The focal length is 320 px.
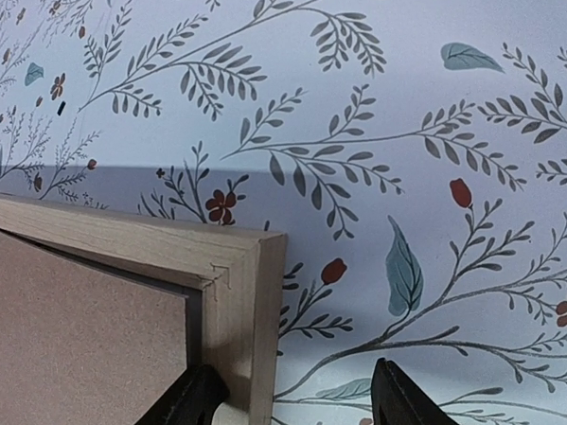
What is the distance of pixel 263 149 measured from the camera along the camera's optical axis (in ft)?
0.376

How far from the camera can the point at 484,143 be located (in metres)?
0.091

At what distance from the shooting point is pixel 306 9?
0.357ft

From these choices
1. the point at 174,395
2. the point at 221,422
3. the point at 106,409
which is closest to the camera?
the point at 174,395

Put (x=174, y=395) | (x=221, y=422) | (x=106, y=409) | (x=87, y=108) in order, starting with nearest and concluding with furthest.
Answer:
(x=174, y=395) < (x=221, y=422) < (x=106, y=409) < (x=87, y=108)

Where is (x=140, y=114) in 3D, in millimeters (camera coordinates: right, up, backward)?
(-65, 45, -132)

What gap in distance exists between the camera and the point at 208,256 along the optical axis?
9.1 centimetres

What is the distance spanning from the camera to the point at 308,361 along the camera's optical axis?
4.35 inches

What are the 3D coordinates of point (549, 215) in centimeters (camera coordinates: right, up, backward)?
(9.0, -0.1, -8.4)

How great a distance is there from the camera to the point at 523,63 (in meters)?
0.085

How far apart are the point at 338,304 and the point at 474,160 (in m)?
0.067

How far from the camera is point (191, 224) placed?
0.105 metres

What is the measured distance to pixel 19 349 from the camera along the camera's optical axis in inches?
5.48

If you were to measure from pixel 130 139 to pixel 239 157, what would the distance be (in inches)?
2.29

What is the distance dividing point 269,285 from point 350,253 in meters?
0.029

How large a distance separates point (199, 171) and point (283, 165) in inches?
1.35

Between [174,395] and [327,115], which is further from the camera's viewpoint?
[327,115]

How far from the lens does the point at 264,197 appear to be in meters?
0.115

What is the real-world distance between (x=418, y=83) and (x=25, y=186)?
0.229 meters

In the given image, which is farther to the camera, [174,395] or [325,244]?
[325,244]

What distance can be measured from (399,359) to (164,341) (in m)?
0.084

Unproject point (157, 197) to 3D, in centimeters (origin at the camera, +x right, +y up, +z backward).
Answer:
(-5.3, 0.6, -12.9)
